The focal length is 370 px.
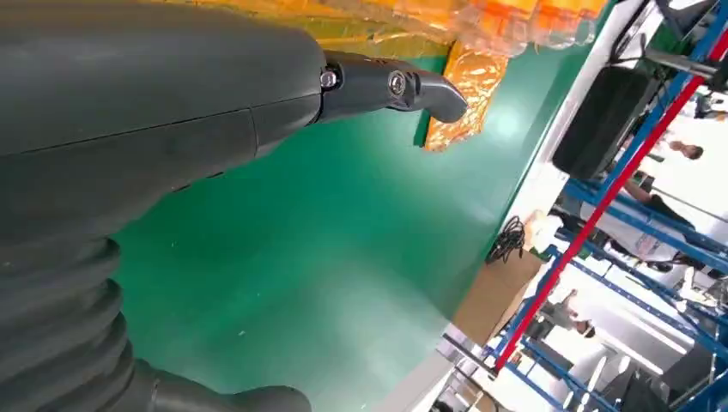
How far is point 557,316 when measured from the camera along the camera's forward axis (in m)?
4.48

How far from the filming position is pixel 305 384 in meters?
0.54

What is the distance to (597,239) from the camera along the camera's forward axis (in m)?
2.79
